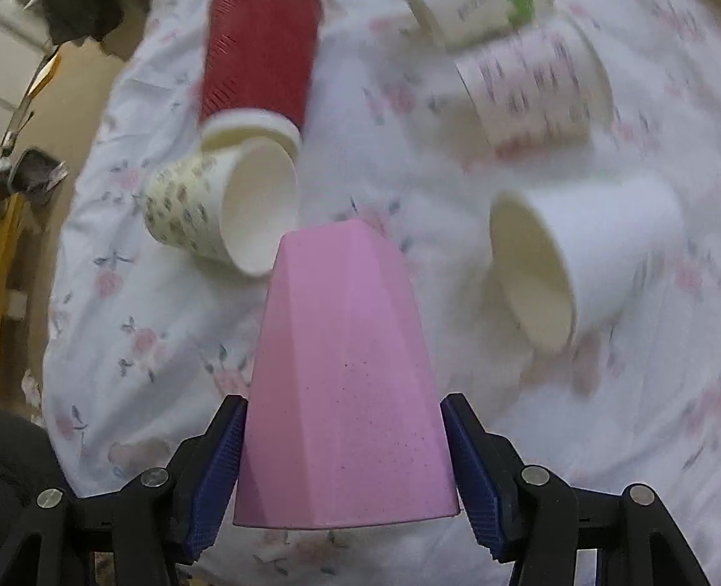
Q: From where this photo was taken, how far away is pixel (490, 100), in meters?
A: 0.161
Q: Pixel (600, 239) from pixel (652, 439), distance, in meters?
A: 0.109
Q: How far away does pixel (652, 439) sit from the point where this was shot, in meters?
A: 0.139
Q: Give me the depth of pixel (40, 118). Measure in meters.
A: 1.309
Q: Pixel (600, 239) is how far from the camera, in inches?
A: 4.7
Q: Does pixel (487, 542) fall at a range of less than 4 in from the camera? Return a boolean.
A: true
